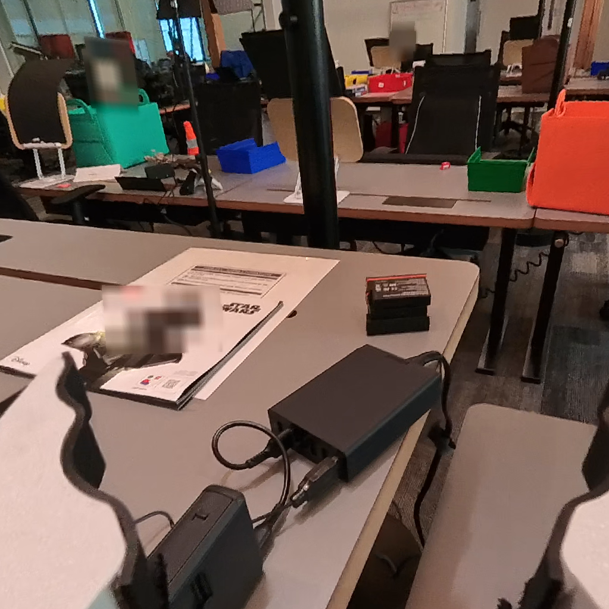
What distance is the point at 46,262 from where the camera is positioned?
686mm

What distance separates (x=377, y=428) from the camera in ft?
0.921

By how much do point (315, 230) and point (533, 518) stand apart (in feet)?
1.622

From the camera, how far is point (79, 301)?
21.90 inches

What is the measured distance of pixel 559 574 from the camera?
0.059m

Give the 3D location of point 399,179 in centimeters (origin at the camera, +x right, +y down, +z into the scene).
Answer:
(40.9, -49.8, 207.9)

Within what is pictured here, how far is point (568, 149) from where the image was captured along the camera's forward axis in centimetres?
146.9

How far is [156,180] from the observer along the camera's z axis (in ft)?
7.230

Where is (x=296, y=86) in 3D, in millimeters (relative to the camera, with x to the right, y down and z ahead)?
(-4, -271, 672)

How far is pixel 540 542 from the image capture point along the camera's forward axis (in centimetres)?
42.2

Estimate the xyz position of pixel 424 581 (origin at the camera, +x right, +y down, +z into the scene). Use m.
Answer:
(0.112, 0.258, 0.401)

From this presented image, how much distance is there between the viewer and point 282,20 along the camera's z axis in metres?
0.640

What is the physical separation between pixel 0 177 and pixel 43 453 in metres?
2.172

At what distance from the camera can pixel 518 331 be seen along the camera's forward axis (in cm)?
220.1
